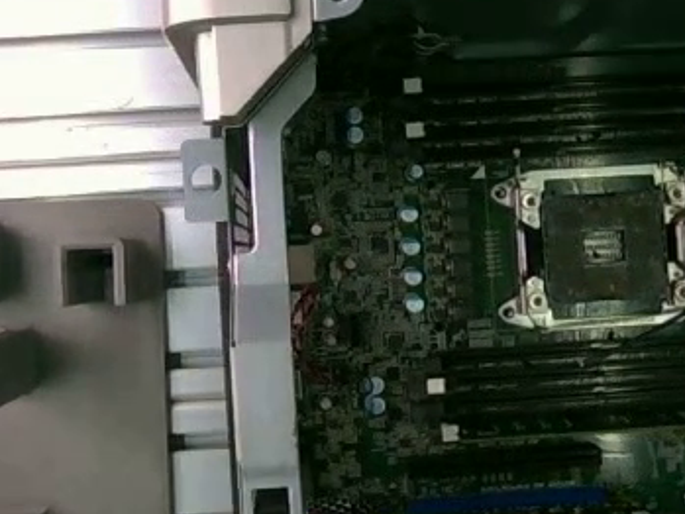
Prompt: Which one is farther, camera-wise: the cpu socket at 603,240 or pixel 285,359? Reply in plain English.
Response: The cpu socket at 603,240 is farther.

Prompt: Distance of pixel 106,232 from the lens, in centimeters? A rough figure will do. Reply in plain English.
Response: It's about 37 cm away.

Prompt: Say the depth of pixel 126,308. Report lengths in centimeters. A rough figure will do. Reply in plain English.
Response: It's 37 cm away.

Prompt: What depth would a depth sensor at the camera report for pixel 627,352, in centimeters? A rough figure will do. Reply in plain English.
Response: Roughly 37 cm.

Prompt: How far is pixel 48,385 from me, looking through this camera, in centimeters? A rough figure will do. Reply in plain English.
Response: 37 cm or so.

